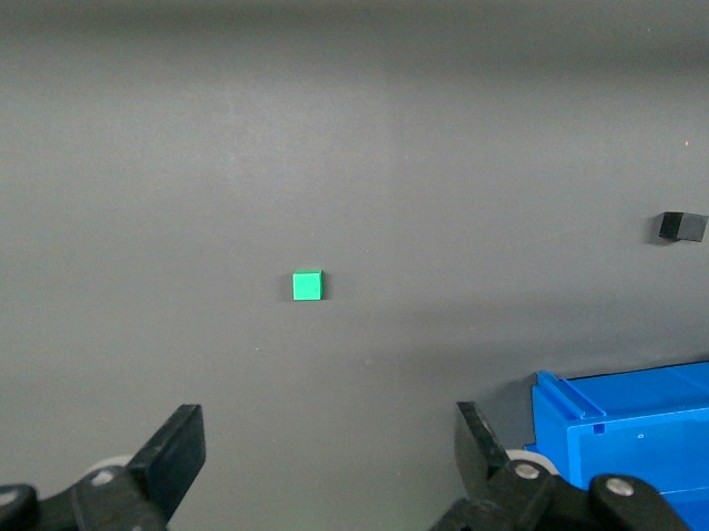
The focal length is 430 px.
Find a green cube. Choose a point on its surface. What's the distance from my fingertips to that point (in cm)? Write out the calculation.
Where the fingertips would meet: pixel (331, 432), depth ~ 16.4 cm
Green cube: pixel (306, 279), depth ~ 56.9 cm
Forward = object depth - fingertip depth = 56.9 - 16.4 = 40.5 cm
Right of the fingertips ~ -5.8 cm
Down from the fingertips ~ -5.0 cm
Total distance = sqrt(forward**2 + right**2 + down**2) = sqrt(40.5**2 + (-5.8)**2 + (-5.0)**2) = 41.2 cm
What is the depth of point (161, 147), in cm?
57.0
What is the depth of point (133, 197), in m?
0.581
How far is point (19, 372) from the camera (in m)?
0.622
